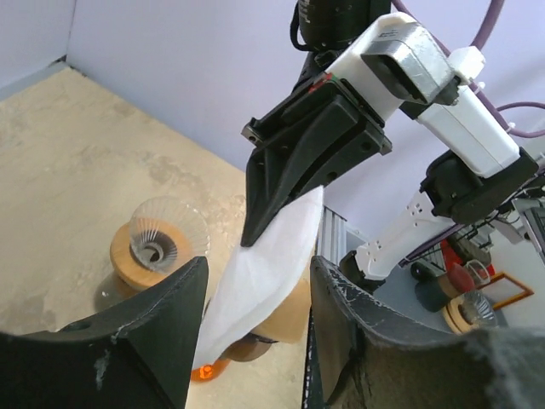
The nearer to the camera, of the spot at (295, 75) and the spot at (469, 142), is the spot at (469, 142).
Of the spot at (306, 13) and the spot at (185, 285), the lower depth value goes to the spot at (185, 285).
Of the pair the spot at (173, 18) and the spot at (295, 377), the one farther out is the spot at (173, 18).
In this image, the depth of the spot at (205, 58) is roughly 0.734m.
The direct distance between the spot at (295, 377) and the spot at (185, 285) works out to 0.555m.
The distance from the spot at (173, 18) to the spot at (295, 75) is 0.283m.
